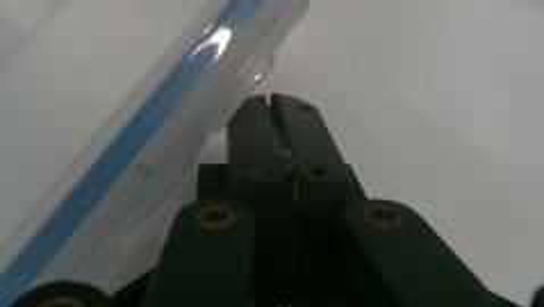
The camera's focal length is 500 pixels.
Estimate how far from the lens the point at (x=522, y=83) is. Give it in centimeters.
Estimated at 15.4 cm.
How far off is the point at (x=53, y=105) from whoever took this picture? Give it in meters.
Close to 0.145 m.
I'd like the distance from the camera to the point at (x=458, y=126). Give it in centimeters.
That's 15.5 cm.
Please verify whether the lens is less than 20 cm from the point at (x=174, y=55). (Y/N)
Y
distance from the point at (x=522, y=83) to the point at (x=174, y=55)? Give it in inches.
Looks like 4.2 in.
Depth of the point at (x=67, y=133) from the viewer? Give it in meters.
I'd say 0.142 m.
